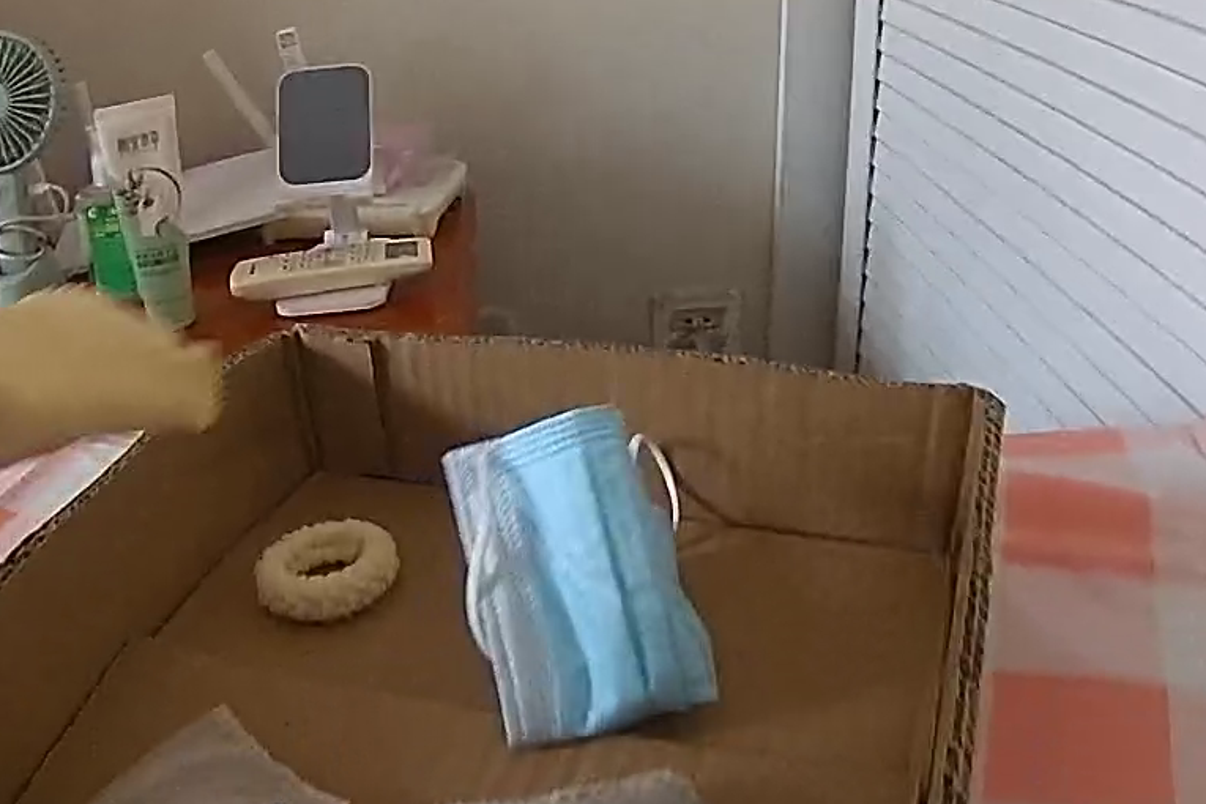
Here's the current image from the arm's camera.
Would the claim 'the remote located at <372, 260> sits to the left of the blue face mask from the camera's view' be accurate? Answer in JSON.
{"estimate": "yes"}
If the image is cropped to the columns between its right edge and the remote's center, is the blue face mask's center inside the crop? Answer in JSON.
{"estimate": "yes"}
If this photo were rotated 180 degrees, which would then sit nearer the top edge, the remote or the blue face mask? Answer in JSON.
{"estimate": "the blue face mask"}
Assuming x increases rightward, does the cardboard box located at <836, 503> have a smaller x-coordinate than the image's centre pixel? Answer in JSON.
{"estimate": "no"}
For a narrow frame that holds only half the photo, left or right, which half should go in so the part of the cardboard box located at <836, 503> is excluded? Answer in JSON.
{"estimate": "left"}
